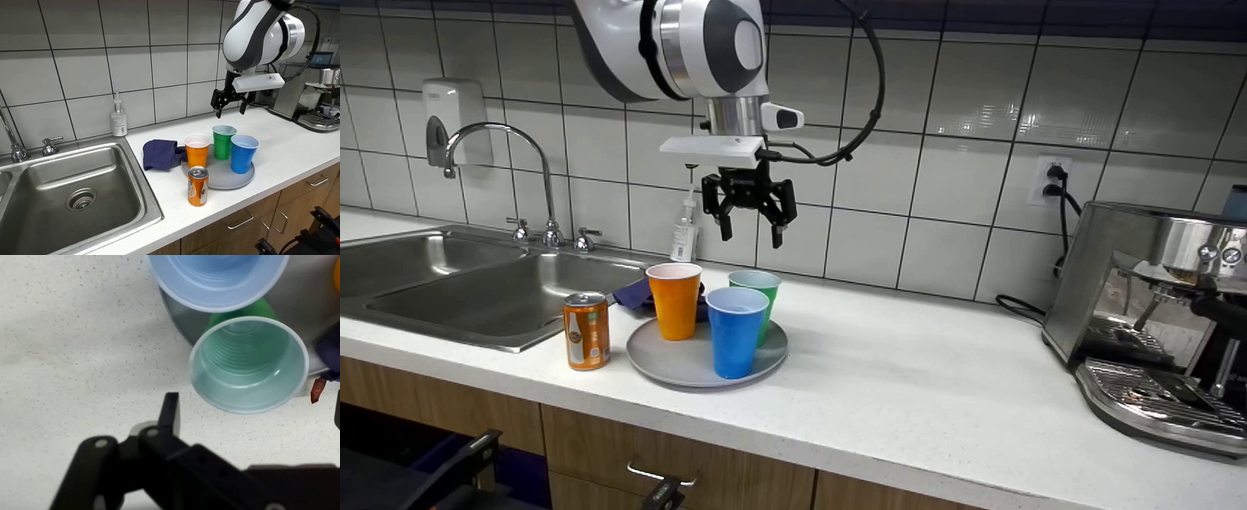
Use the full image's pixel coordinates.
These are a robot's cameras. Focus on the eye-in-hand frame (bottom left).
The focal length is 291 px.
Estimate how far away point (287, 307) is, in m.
0.320
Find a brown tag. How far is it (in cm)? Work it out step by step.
Location: (318, 390)
Edge pixels: (312, 403), (322, 377)
Size in the image = sqrt((322 - 312)^2 + (403 - 377)^2) = 28 px
Real size ≈ 3.6 cm
Distance = focal length * real size / size in the image = 291 * 3.6 / 28 = 37.4 cm
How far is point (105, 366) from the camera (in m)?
0.375
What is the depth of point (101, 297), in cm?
32.5
